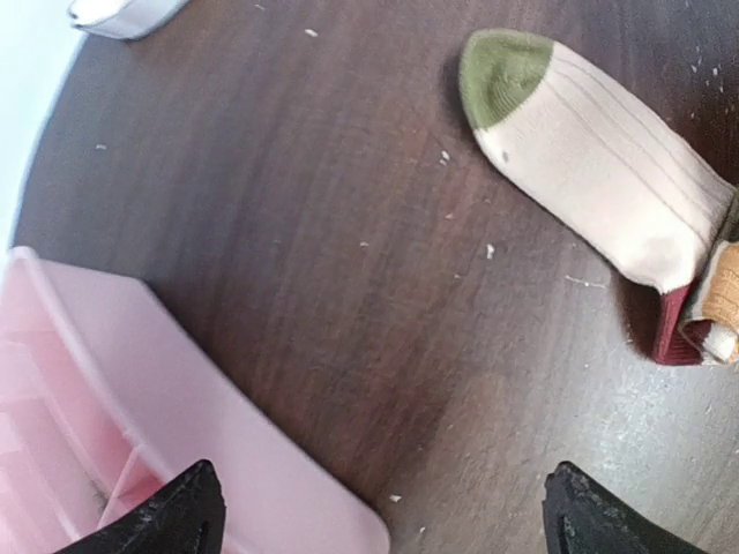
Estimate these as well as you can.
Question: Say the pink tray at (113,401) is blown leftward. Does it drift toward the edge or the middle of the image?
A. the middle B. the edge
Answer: B.

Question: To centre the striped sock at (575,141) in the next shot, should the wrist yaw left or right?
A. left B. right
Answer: B.

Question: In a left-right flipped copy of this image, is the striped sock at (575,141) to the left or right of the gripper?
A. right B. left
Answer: B.

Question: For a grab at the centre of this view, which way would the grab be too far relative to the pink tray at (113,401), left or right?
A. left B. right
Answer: B.

